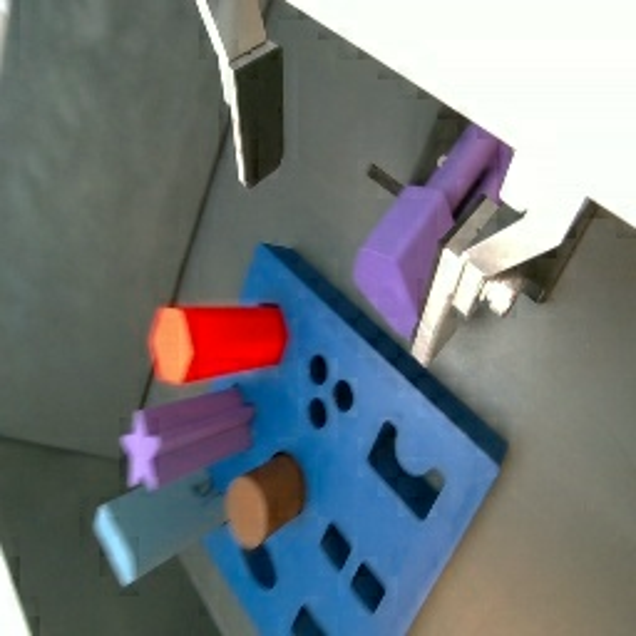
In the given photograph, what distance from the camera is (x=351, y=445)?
0.30 m

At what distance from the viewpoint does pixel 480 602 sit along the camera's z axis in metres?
0.29

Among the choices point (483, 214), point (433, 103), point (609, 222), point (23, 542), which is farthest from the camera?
point (23, 542)

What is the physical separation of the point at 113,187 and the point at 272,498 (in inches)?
12.14

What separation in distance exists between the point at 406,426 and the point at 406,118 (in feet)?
0.61

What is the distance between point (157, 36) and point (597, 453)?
1.492 ft

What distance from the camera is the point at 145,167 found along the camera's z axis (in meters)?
0.42

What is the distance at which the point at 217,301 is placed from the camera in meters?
0.44

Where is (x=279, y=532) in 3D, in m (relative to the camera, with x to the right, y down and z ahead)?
(-0.027, 0.138, 0.337)

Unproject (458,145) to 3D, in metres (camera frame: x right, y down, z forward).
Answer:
(0.085, -0.076, 0.224)

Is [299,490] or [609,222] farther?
[299,490]

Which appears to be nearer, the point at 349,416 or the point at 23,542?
the point at 349,416

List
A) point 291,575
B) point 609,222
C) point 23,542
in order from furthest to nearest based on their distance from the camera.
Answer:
point 23,542 → point 291,575 → point 609,222

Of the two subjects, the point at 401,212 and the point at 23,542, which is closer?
the point at 401,212

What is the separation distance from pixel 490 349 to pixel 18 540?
0.52 meters

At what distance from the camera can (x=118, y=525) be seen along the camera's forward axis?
11.76 inches

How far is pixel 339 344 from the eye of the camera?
30.1 centimetres

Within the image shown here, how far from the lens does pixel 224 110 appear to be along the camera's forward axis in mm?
413

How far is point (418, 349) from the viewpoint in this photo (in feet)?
0.45

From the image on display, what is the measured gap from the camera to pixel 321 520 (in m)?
0.31

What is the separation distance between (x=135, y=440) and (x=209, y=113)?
26.7 cm

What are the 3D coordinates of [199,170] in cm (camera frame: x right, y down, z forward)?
(-12.3, -12.5, 43.0)

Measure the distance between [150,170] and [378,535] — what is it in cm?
35.6
